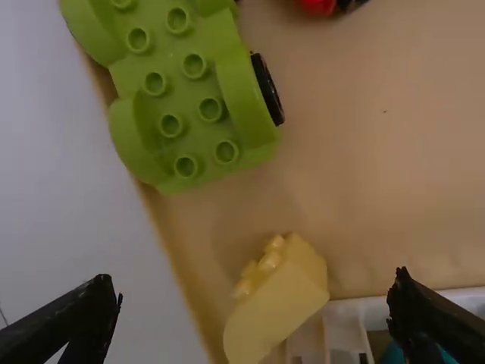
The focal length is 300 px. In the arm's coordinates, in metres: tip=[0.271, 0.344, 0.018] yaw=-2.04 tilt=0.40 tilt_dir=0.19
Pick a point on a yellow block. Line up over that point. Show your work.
Yellow block: at (284, 304)
Spot straight below the gripper: (266, 262)
Error right in the picture ≈ 0.009 m
Error up in the picture ≈ -0.015 m
Picture right, in the arm's axes = (cos(yaw), sin(yaw)) = (cos(-2.04), sin(-2.04)) = (-0.452, -0.892)
Picture up, in the arm's axes = (-sin(yaw), cos(yaw)) = (0.892, -0.452)
Move = error right × picture right + error up × picture up = 0.009 × (-0.452, -0.892) + (-0.015) × (0.892, -0.452) = (-0.017, -0.001) m
Target = tip + move = (0.271, 0.344) + (-0.017, -0.001) = (0.254, 0.343) m
Length of the move = √((-0.017)² + (-0.001)²) = 0.017 m
Already lined up (within 0.02 m)? 0.017 < 0.02, so yes
